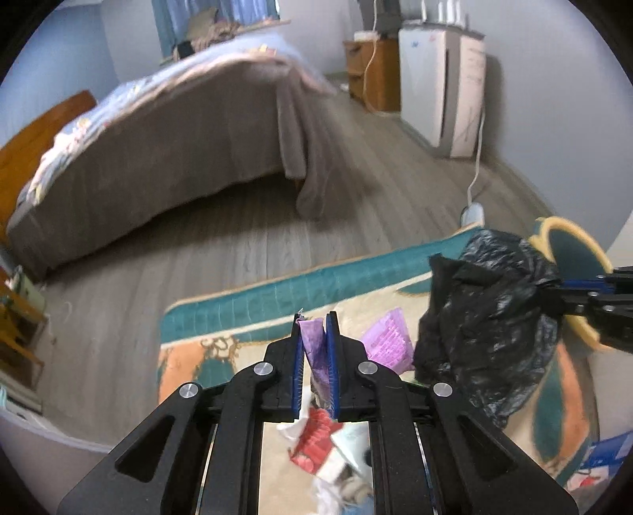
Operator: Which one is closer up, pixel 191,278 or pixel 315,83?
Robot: Pixel 315,83.
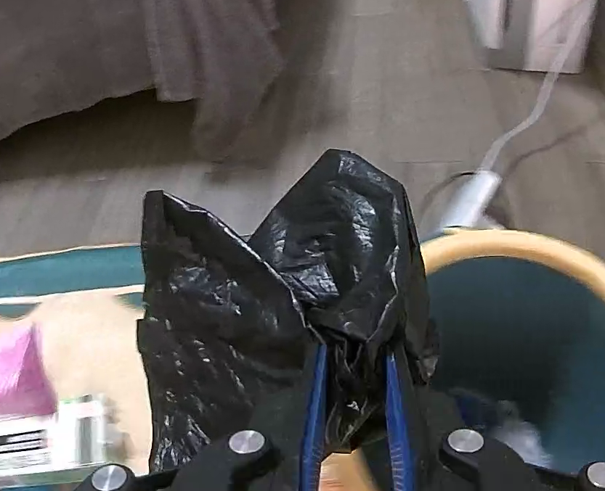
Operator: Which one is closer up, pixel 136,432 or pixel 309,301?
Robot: Pixel 309,301.
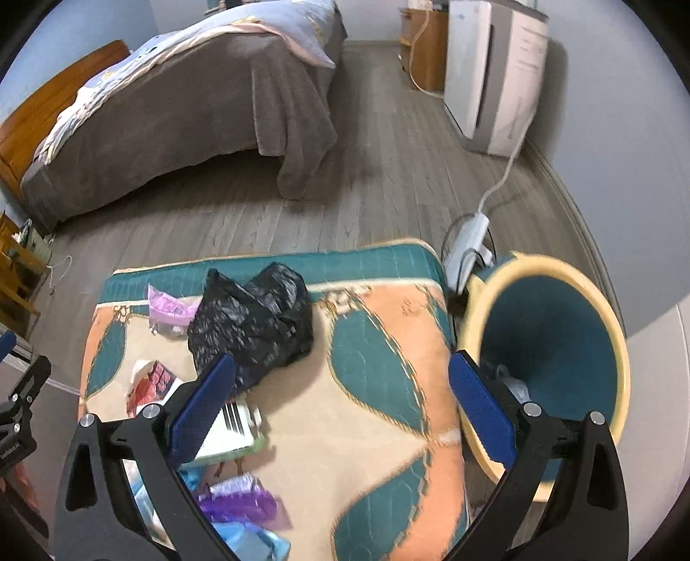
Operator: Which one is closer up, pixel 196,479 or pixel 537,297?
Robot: Pixel 196,479.
